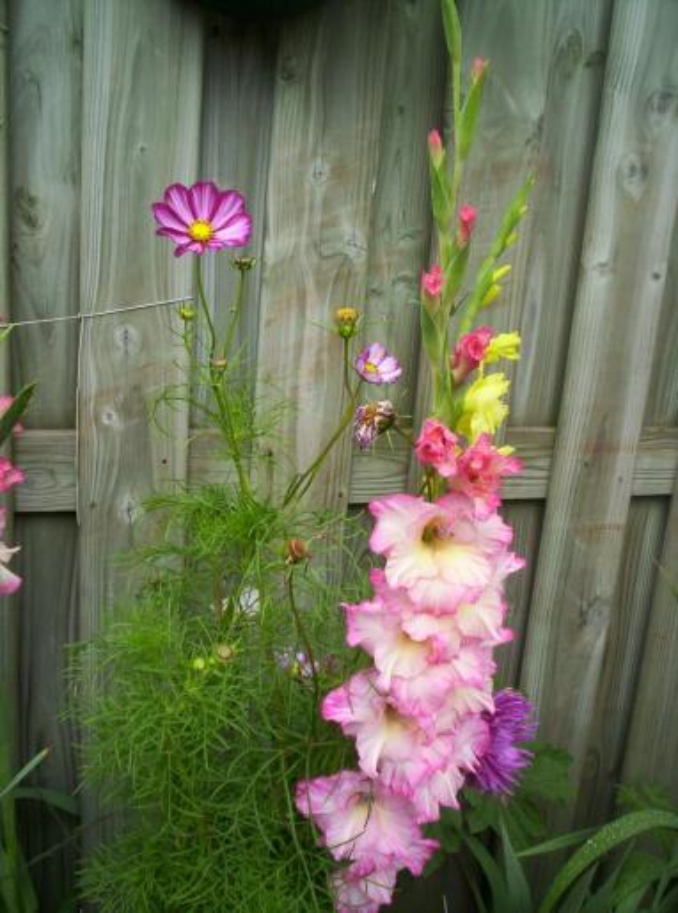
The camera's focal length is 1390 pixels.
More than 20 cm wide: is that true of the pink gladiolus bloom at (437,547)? no
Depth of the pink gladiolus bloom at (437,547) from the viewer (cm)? I'd estimate 103.5 cm.
